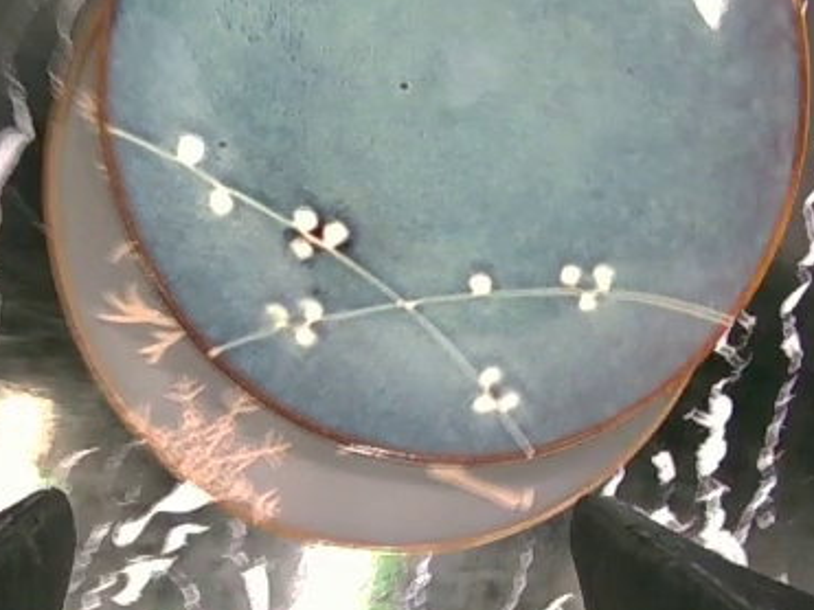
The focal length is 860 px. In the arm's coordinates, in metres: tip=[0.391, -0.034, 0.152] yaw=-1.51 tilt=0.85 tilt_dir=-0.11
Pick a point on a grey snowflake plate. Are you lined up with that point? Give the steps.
Grey snowflake plate: at (275, 472)
Spot straight below the gripper: (260, 455)
Error right in the image ≈ 0.005 m
Error up in the image ≈ -0.005 m
Image right, in the arm's axes = (cos(yaw), sin(yaw)) = (cos(-1.51), sin(-1.51)) = (0.061, -0.998)
Image up, in the arm's axes = (-sin(yaw), cos(yaw)) = (0.998, 0.061)
Move = error right × image right + error up × image up = 0.005 × (0.061, -0.998) + (-0.005) × (0.998, 0.061) = (-0.005, -0.005) m
Goal = tip + move = (0.391, -0.034) + (-0.005, -0.005) = (0.386, -0.039) m
Length of the move = √((-0.005)² + (-0.005)²) = 0.007 m
Lined up (within 0.02 m)? 0.007 < 0.02, so yes
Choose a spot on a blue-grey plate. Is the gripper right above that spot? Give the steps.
Blue-grey plate: at (455, 134)
Spot straight below the gripper: (260, 455)
Error right in the image ≈ 0.060 m
Error up in the image ≈ 0.100 m
Image right, in the arm's axes = (cos(yaw), sin(yaw)) = (cos(-1.51), sin(-1.51)) = (0.061, -0.998)
Image up, in the arm's axes = (-sin(yaw), cos(yaw)) = (0.998, 0.061)
Move = error right × image right + error up × image up = 0.060 × (0.061, -0.998) + 0.100 × (0.998, 0.061) = (0.103, -0.054) m
Goal = tip + move = (0.391, -0.034) + (0.103, -0.054) = (0.494, -0.088) m
Length of the move = √(0.103² + (-0.054)²) = 0.116 m
Lined up (within 0.02 m)? 0.116 ≥ 0.02, so no
